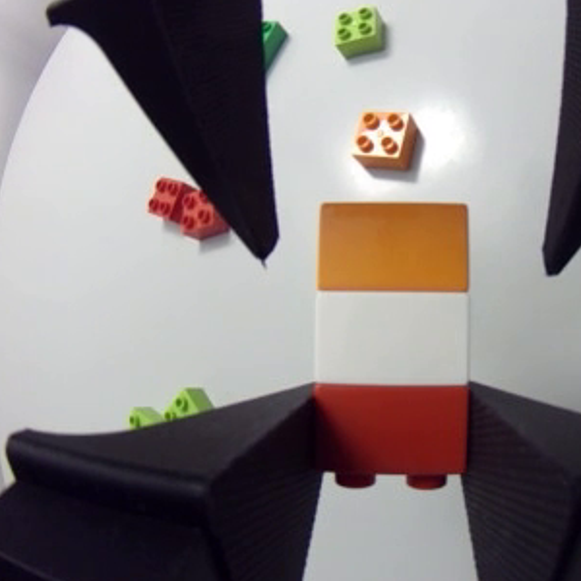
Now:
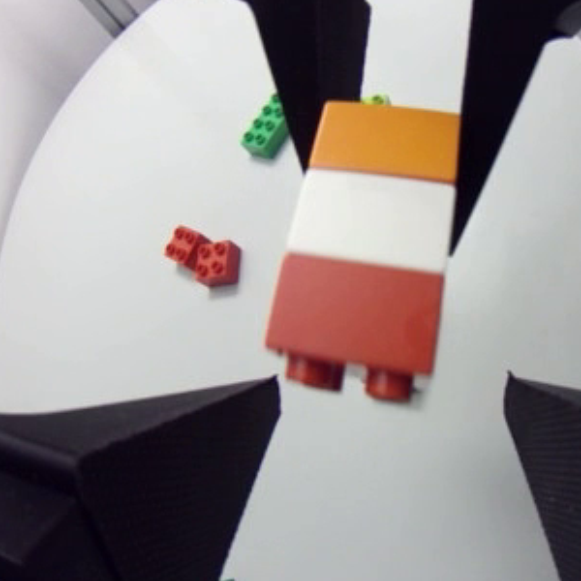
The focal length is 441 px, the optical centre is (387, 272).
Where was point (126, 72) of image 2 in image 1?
hidden
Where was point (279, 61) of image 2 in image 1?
moved
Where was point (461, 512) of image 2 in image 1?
hidden
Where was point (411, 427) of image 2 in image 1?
hidden
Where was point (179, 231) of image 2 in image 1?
[160, 184]
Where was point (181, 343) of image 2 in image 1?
[174, 305]
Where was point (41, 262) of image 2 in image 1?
[30, 241]
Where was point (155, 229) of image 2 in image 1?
[137, 185]
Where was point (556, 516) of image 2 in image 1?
on the gripper
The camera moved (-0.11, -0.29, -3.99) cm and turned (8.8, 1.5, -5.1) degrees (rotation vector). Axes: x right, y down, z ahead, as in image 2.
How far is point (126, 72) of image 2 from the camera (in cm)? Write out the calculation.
Match in image 1: hidden, so can't triangulate
Depth ~ 57.2 cm
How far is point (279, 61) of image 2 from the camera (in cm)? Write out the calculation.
Match in image 1: it moved, so can't triangulate
Depth ~ 9.7 cm
